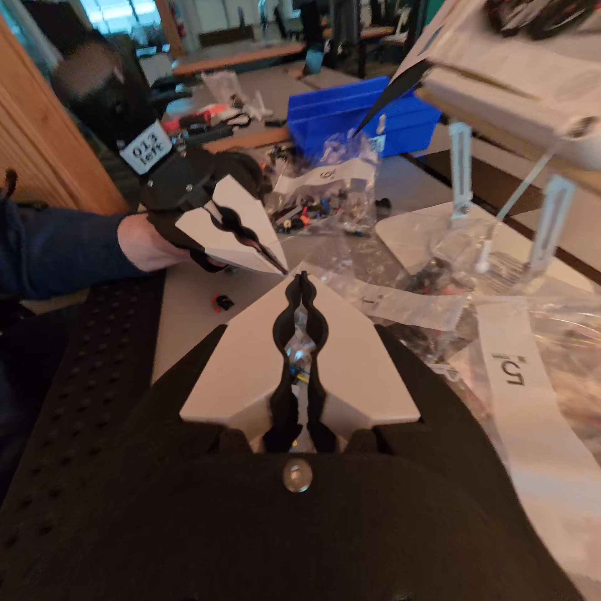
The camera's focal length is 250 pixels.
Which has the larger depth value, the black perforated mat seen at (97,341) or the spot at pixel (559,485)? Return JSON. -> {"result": "black perforated mat seen at (97,341)"}
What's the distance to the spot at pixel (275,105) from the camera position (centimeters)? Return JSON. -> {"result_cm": 87}
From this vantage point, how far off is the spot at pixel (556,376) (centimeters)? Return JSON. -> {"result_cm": 20}
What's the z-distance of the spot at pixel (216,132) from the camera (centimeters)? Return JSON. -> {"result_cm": 66}
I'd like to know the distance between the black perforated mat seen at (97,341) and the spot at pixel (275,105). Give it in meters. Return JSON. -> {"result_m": 0.94}
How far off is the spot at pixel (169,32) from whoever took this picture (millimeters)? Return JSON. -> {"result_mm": 3428}
